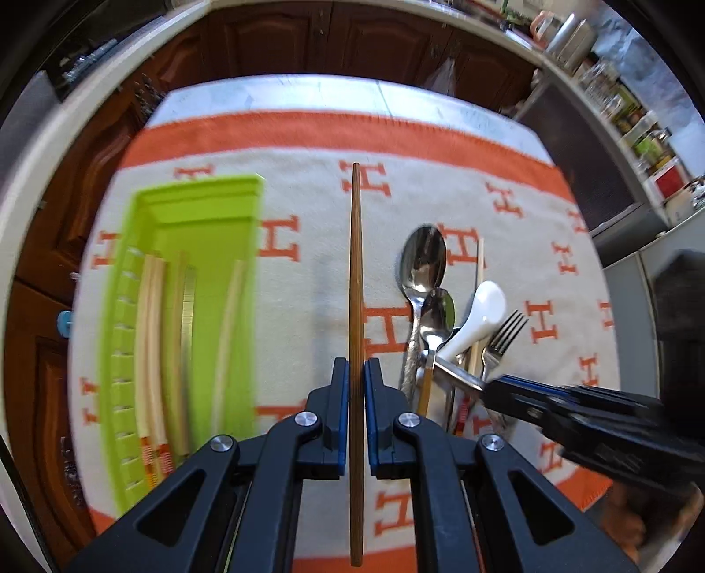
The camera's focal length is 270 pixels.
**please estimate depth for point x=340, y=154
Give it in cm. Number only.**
25.0

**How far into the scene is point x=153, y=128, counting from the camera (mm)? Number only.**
231

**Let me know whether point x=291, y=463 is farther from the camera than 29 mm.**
Yes.

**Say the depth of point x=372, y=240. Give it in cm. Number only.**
22.5

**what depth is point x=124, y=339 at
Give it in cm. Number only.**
14.9

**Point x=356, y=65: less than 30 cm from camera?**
No.

